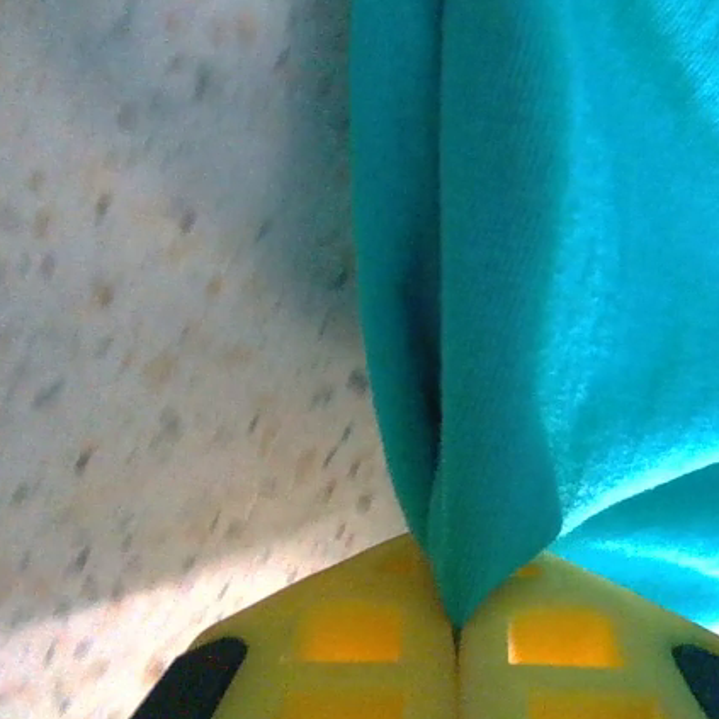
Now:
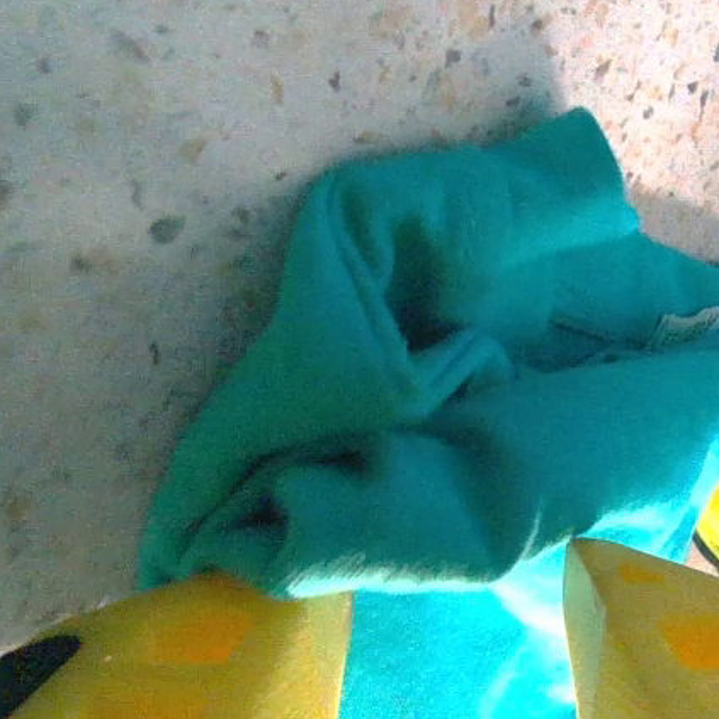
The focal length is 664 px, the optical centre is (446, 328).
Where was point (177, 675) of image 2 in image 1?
on the gripper
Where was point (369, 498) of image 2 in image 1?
moved
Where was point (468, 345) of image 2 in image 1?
moved
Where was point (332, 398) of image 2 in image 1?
moved
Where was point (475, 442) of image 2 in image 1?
moved
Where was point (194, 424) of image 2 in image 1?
moved
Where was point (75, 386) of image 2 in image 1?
moved
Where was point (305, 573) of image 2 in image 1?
moved
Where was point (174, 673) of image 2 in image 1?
on the gripper
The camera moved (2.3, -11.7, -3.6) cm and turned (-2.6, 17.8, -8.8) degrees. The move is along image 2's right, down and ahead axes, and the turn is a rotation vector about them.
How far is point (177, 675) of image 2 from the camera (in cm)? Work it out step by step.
In image 1: it moves with the camera, so can't triangulate
Depth by eye ~ 5.8 cm
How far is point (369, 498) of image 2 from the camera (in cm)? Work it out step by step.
In image 1: it moved, so can't triangulate
Depth by eye ~ 7.6 cm
